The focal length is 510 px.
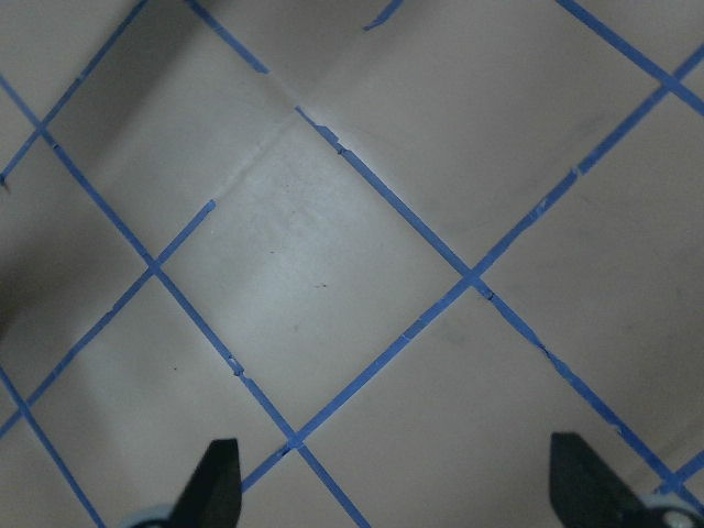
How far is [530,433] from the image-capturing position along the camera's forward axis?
0.464 metres

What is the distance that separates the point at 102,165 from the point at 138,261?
0.411ft

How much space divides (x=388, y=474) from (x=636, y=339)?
10.17 inches

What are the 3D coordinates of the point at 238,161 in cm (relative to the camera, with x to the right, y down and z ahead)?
(-12.6, -11.2, 55.6)

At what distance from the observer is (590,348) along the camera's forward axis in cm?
45.4

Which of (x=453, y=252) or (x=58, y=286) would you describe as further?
(x=58, y=286)

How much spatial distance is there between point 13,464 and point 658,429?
70.5 centimetres

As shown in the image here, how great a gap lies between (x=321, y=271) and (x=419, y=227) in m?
0.109

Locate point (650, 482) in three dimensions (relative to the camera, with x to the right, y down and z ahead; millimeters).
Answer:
(254, 187, 436)

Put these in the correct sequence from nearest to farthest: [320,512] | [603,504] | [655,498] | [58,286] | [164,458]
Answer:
1. [603,504]
2. [655,498]
3. [320,512]
4. [164,458]
5. [58,286]

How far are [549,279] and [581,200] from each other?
0.077 m

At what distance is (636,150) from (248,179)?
378mm

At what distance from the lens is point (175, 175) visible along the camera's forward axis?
576 mm

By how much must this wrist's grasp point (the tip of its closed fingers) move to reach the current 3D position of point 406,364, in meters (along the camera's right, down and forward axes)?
(0.039, 0.040, 0.336)

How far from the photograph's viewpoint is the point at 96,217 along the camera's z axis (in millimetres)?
601

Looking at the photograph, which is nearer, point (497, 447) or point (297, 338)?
point (497, 447)

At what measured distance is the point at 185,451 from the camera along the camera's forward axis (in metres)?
0.555

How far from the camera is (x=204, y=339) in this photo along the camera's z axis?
55.6 cm

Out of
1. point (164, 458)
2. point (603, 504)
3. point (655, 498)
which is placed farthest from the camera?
point (164, 458)

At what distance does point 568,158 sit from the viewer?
1.531 feet

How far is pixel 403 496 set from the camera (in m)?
0.491

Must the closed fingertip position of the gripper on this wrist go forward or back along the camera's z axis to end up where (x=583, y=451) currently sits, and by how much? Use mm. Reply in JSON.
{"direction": "back", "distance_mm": 30}

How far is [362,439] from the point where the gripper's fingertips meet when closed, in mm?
363

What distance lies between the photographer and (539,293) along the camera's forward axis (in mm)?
468

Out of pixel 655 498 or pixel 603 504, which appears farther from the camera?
pixel 655 498

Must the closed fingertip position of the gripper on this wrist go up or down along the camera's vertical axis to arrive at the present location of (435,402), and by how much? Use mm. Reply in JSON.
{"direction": "down", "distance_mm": 74}

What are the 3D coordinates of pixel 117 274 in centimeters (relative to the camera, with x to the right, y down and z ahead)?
(-27.3, 1.2, 59.0)
